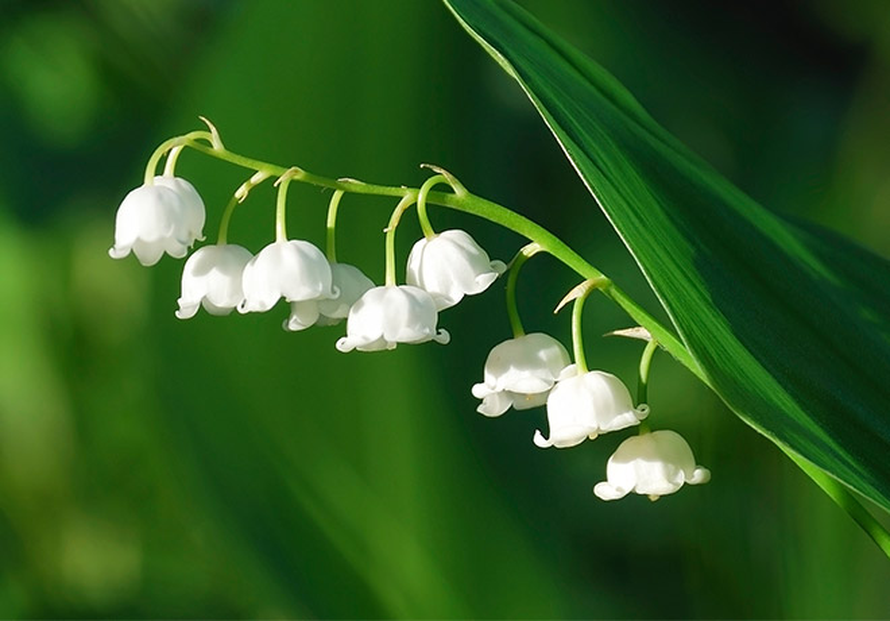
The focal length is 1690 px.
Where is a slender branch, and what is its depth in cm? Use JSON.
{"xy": [495, 218], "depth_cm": 12.2}
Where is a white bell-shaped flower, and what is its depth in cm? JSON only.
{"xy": [650, 467], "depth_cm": 13.1}
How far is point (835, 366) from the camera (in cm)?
12.9
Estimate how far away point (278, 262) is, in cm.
12.6
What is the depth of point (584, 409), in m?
0.13
